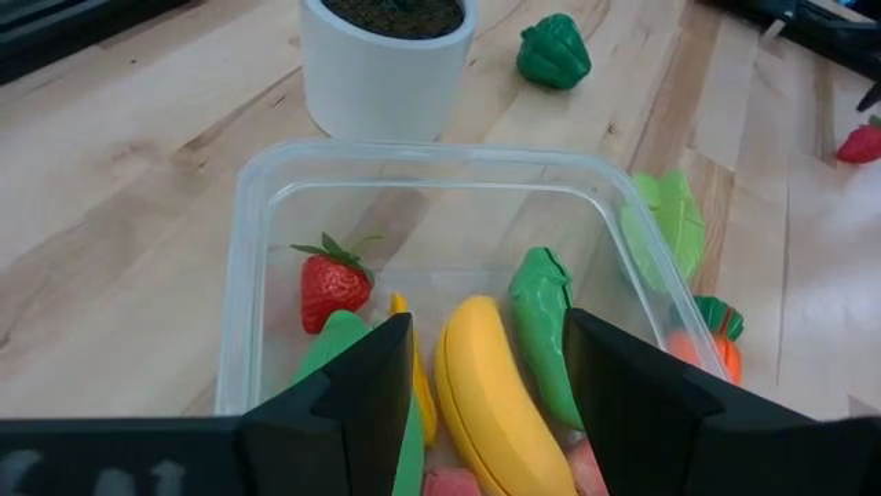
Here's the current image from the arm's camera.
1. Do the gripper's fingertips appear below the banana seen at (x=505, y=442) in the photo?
No
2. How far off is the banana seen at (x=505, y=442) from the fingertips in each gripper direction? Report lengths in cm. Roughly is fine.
Right by 1 cm / down by 6 cm / forward by 3 cm
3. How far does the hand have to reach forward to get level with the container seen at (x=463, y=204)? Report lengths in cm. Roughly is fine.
~11 cm
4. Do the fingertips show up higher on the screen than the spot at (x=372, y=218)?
No
